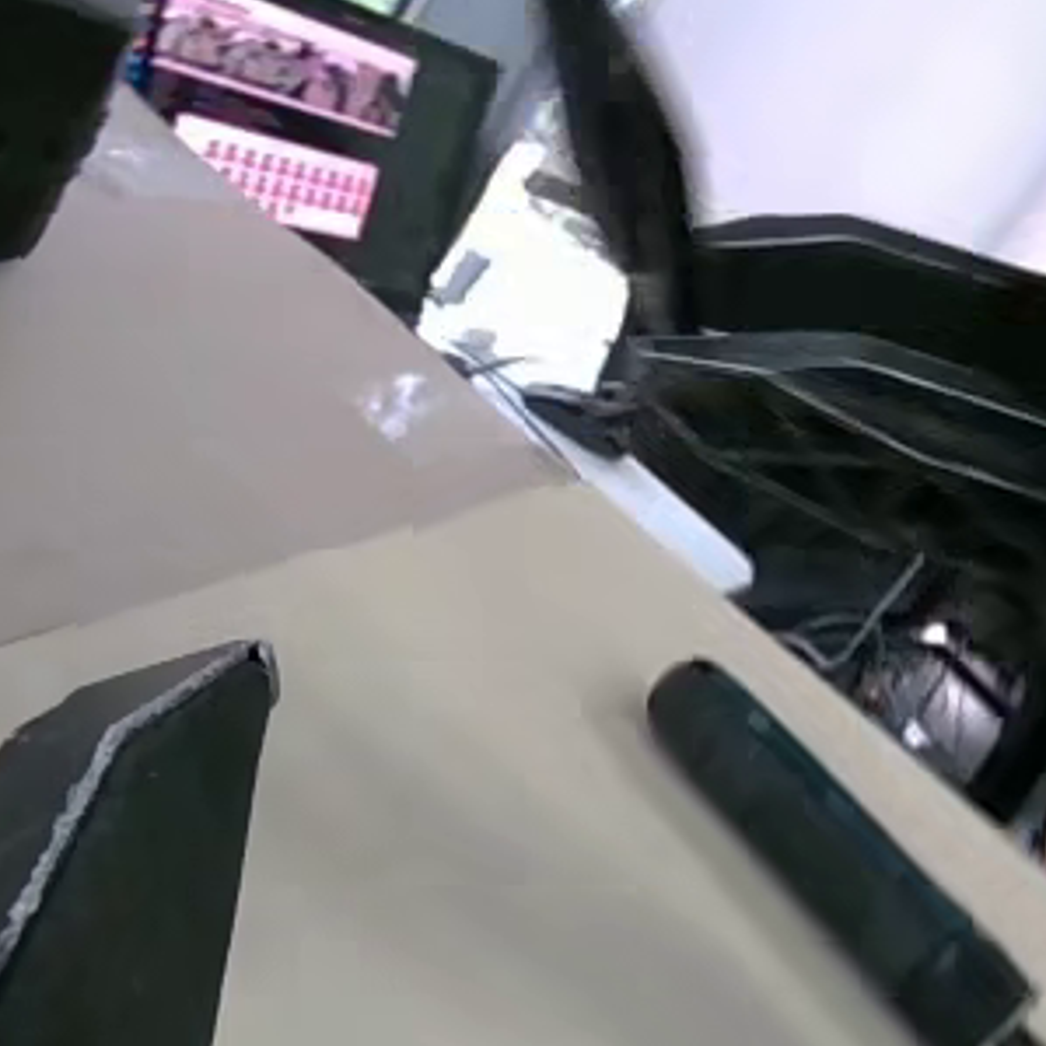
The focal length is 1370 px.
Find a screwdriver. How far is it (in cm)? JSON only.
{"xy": [830, 855], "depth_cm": 45.3}
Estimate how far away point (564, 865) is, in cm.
38.6
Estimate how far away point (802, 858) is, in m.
0.454
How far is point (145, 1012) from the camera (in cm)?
7.6
